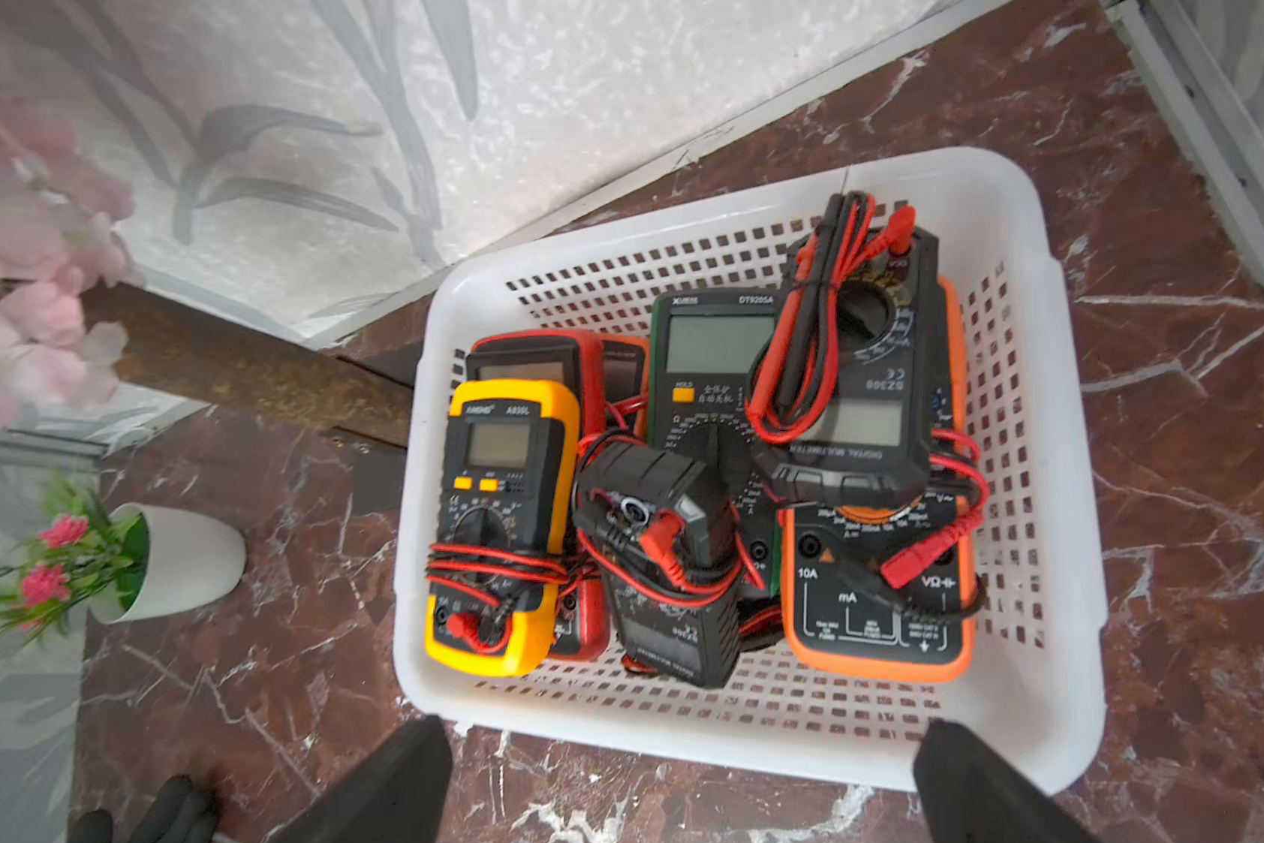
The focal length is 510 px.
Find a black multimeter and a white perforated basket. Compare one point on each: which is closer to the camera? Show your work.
Black multimeter: at (858, 461), depth ≈ 18.8 cm
White perforated basket: at (798, 721), depth ≈ 23.5 cm
Comparison: 18.8 < 23.5
Closer: black multimeter
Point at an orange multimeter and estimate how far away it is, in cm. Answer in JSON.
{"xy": [868, 630], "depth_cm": 20.9}
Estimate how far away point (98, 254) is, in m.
0.222
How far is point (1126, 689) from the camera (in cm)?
26.6
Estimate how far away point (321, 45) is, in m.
0.329
